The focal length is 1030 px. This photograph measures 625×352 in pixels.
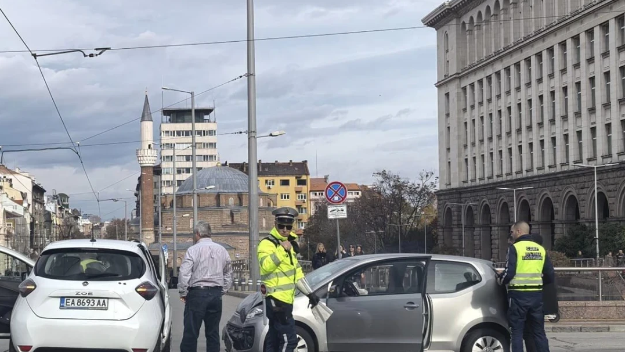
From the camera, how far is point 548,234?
3190 inches

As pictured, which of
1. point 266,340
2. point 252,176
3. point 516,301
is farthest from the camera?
point 252,176

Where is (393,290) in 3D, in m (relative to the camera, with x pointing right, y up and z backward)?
(1.02, -1.45, -13.08)

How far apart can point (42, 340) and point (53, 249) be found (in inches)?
45.4

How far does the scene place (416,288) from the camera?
1310 cm

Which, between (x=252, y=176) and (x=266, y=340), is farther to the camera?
(x=252, y=176)

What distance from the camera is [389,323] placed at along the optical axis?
12.9 metres

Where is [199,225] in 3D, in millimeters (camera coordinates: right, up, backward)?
(-1345, -590, -12129)

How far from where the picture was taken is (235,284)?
52678 millimetres

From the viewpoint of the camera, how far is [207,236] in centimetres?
1243

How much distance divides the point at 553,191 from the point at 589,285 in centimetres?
5505

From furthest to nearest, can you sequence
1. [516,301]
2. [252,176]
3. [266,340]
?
[252,176]
[516,301]
[266,340]

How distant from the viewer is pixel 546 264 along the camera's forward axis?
1320 cm

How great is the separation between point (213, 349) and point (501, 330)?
12.4ft

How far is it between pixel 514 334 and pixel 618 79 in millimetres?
59255

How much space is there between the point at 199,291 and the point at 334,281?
6.68ft

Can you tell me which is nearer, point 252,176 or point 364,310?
point 364,310

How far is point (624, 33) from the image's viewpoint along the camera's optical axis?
68.1 m

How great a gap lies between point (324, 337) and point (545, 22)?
71.0 meters

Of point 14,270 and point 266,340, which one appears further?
point 14,270

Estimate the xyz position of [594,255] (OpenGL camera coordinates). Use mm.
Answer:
(18013, -5146, -67442)

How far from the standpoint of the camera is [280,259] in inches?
423

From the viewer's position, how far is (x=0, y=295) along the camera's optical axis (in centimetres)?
1346
